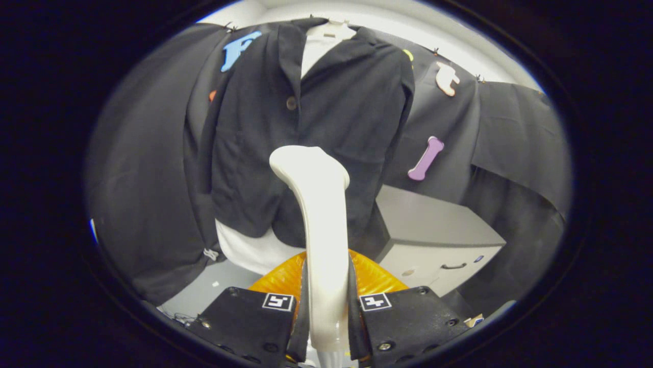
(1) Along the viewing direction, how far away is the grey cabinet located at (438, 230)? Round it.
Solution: 31cm
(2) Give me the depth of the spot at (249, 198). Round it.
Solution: 28cm
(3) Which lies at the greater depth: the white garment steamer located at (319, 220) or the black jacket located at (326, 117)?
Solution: The black jacket
